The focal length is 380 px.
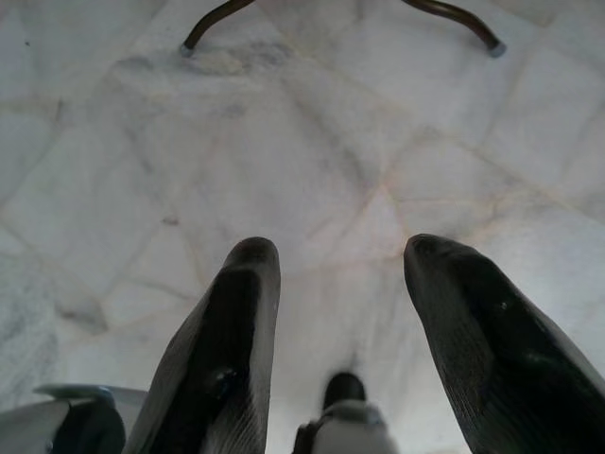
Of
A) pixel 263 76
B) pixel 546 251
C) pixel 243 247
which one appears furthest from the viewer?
pixel 263 76

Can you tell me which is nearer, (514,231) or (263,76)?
(514,231)

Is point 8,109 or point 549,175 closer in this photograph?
point 549,175

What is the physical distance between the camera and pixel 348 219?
0.70 meters

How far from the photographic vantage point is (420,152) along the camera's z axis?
2.356 feet

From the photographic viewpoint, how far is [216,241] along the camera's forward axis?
0.72 meters

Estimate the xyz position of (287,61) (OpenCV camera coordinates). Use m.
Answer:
(-0.032, -0.342, 0.801)

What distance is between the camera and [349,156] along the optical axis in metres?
0.73

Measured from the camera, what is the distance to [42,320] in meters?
0.74

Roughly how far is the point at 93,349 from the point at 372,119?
2.244 feet

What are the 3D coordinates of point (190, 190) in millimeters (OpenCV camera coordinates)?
(-221, -68, 755)

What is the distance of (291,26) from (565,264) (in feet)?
2.32

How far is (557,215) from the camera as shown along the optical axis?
669mm

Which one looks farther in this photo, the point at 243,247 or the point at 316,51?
the point at 316,51

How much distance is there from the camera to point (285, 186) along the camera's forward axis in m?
0.73

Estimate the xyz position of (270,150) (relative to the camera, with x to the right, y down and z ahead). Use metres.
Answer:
(-0.063, -0.145, 0.750)

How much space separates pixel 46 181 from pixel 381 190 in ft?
2.35

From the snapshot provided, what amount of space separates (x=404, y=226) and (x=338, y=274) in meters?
0.15

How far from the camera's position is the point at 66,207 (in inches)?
31.85

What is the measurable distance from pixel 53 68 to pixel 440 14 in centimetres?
84.4

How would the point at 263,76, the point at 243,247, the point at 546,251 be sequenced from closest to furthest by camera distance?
the point at 243,247
the point at 546,251
the point at 263,76

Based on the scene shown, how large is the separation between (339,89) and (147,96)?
41.9 centimetres

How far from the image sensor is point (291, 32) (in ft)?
2.69
